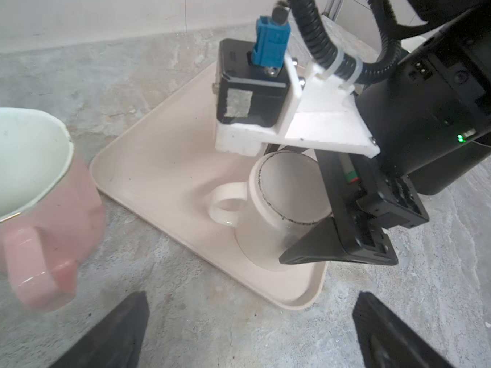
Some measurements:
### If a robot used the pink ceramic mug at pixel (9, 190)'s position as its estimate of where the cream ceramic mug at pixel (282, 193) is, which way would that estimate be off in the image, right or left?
left

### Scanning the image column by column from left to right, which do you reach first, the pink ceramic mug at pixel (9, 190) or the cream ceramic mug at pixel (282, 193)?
the pink ceramic mug

